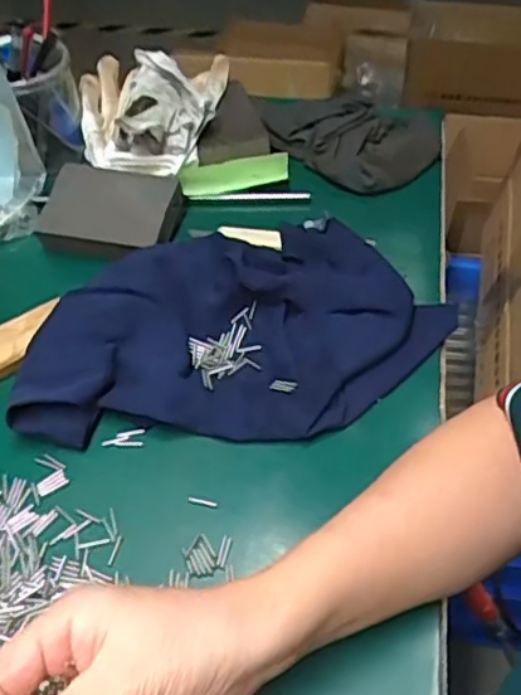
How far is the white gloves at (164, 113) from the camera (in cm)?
62.1
